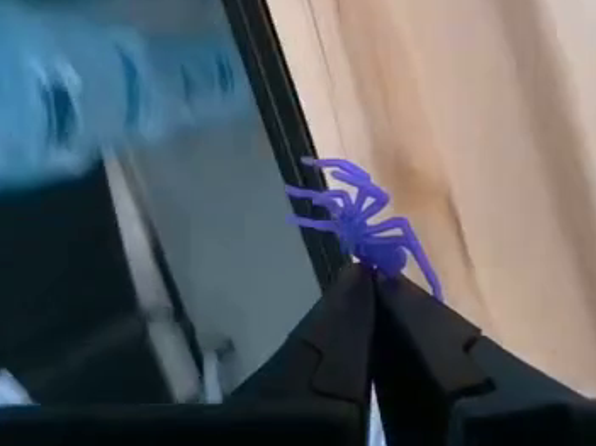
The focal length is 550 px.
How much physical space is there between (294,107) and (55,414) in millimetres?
178

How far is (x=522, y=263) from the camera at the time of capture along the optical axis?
0.167 m

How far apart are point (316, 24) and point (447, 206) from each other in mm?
77

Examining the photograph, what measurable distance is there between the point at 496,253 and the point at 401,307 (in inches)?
3.91

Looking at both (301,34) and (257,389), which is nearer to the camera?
(257,389)

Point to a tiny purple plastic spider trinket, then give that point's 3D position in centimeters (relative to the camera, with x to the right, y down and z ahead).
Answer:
(362,224), at (1.1, 0.0, 9.3)

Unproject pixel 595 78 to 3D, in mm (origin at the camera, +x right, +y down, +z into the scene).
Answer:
(77, -37, 137)

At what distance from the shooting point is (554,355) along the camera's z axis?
170 millimetres

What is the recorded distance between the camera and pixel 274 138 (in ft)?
0.708

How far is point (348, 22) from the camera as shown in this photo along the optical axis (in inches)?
7.06

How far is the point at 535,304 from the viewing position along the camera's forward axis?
0.169 m

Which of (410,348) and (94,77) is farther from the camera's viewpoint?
(94,77)

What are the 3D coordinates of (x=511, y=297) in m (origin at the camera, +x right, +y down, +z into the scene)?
(0.068, 0.024, 0.173)

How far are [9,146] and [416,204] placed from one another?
1.421 ft

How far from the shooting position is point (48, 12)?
0.517 metres

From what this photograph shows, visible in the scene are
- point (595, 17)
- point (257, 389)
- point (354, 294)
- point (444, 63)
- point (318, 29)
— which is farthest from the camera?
point (318, 29)

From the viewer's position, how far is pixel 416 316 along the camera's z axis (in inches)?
3.17

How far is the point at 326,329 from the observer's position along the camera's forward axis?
0.250ft
